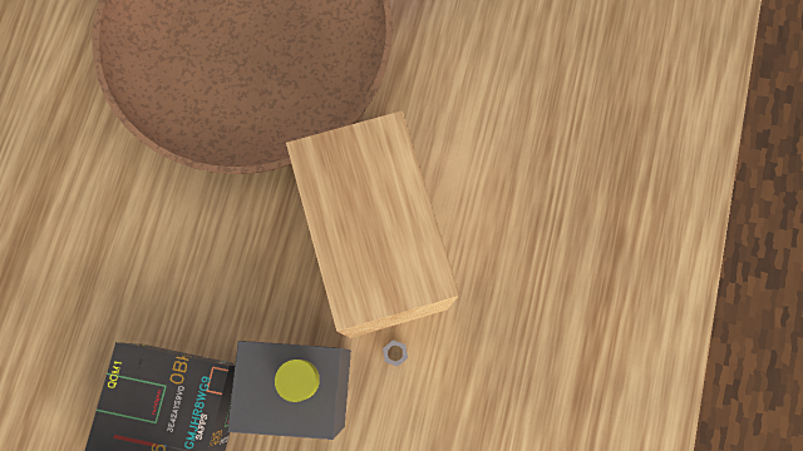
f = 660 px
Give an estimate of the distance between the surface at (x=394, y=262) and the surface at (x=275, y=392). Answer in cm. 10 cm
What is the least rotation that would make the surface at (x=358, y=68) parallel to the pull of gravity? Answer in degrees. 64°
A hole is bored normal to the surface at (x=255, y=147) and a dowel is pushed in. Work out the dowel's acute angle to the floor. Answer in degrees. 65°
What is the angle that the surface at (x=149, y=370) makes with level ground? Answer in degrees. 0°
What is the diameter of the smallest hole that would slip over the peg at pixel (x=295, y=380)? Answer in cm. 2 cm
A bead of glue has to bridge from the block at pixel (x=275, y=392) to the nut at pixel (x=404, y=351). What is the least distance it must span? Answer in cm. 2 cm
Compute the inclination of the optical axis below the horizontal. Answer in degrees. 78°
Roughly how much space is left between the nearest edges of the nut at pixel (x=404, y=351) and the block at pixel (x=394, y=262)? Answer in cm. 1 cm
